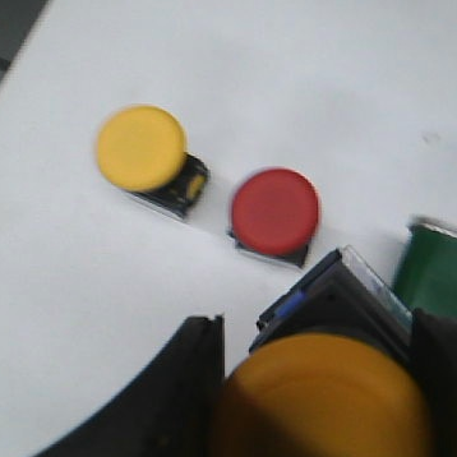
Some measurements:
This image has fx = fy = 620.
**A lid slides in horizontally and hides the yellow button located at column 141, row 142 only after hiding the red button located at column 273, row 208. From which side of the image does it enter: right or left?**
right

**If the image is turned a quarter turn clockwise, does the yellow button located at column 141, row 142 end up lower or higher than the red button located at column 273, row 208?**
higher

